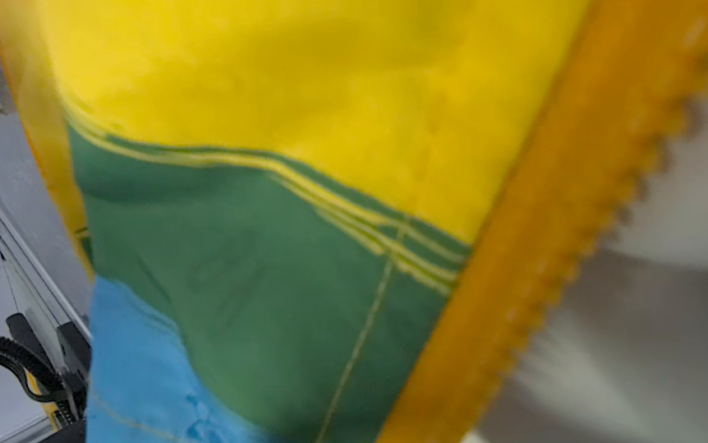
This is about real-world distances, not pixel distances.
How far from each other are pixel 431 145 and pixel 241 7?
2.4 centimetres

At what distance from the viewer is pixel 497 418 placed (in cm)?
9.4

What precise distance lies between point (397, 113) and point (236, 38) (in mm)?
19

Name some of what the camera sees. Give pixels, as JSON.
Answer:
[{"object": "toothed orange zipper strip", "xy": [572, 157]}]

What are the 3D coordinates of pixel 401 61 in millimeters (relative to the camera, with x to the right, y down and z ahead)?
(5, -15, 53)

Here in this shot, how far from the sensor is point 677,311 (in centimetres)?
6.4

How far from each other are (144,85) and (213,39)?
1.5 centimetres

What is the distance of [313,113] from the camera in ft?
0.200

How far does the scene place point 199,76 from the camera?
0.215ft

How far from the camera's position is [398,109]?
56 millimetres

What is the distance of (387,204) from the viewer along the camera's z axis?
0.063 meters

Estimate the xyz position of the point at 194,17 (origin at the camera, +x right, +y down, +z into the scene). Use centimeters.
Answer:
(-1.8, -2.2, 6.2)

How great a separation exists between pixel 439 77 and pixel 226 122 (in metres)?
0.029

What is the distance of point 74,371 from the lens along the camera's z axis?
1.194 ft

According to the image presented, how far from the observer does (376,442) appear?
9.0 cm
